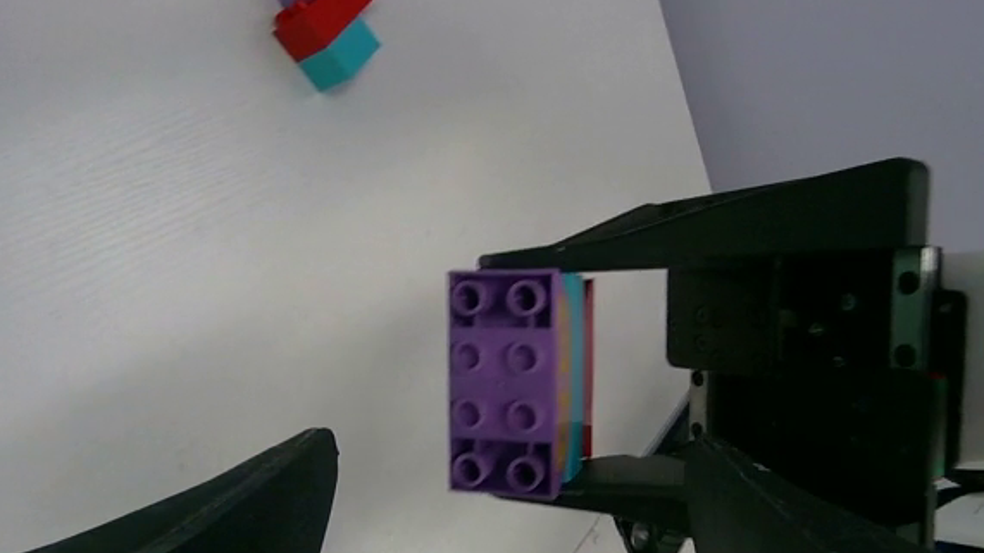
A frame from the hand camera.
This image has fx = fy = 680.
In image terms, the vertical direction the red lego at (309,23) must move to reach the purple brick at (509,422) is down.
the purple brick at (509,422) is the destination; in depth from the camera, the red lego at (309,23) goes closer
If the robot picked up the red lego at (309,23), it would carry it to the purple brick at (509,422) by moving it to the right in the frame.
